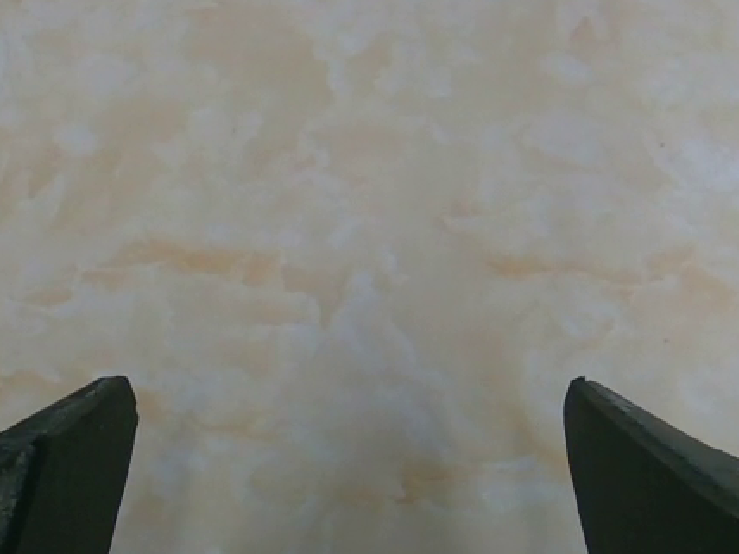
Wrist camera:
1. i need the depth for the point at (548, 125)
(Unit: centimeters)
25.7 cm.
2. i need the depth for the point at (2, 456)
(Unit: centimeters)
9.8 cm.
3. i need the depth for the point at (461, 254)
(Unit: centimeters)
23.3 cm.
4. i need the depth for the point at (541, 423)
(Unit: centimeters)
20.6 cm.
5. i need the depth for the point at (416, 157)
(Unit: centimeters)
25.1 cm.
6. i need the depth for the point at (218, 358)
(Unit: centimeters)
21.8 cm.
